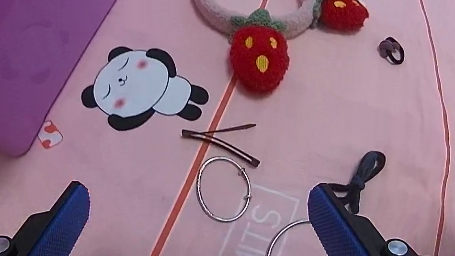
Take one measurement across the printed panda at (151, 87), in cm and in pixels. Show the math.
Real span: about 8.9 cm
Edge pixels: (118, 130), (173, 60)
Span in pixels = sqrt((173 - 118)^2 + (130 - 60)^2) = 89 px
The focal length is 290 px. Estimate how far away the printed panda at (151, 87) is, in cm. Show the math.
Distance from the camera = focal length * real span / span in pixels = 290 * 8.9 / 89 = 29.0 cm
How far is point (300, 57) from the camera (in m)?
0.297
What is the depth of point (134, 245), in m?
0.208
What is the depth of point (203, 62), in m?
0.294
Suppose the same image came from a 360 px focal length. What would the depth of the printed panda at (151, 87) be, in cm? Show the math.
Distance from the camera = focal length * real span / span in pixels = 360 * 8.9 / 89 = 36.0 cm
